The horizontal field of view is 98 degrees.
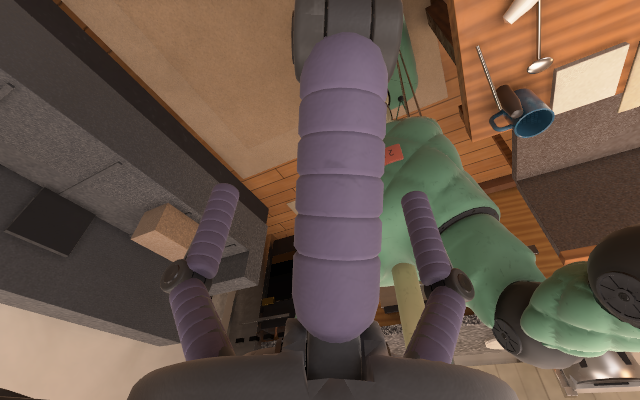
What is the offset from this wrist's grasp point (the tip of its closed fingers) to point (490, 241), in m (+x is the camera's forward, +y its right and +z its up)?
(0.316, 0.269, -0.089)

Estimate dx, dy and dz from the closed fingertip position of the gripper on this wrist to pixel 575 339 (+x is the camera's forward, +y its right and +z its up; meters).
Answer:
(0.178, 0.278, -0.176)

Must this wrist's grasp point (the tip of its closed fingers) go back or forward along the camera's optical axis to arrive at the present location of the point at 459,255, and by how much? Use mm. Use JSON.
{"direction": "forward", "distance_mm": 324}

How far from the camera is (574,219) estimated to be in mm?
1123

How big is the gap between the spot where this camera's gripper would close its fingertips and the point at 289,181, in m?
1.887

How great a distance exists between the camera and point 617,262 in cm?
25.2

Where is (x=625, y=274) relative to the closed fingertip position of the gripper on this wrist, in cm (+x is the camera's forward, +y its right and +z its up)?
(11.3, 26.3, -8.7)

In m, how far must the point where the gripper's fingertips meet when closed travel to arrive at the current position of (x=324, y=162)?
0.092

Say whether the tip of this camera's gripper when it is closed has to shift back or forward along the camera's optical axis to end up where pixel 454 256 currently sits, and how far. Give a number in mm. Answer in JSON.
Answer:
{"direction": "forward", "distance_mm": 331}

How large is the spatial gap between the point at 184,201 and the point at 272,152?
23.83 inches

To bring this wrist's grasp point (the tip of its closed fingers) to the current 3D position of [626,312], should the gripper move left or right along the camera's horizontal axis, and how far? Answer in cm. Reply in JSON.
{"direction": "right", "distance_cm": 27.2}

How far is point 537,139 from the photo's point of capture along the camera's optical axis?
1147 millimetres

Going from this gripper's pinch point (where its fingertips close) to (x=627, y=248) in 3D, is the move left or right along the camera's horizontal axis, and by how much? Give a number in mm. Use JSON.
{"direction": "right", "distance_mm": 272}

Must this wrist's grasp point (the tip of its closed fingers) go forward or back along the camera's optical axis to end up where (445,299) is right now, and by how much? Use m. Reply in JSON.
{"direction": "back", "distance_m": 0.020}

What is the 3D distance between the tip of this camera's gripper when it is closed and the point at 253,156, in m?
1.753

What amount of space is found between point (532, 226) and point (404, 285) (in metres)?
1.629

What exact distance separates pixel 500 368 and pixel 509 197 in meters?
1.245

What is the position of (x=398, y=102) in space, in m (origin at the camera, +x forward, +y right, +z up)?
(1.287, 0.361, 0.448)

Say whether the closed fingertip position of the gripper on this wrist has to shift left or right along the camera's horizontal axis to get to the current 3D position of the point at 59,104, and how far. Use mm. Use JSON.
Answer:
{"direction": "left", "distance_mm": 980}

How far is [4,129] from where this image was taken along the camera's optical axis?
1.110m
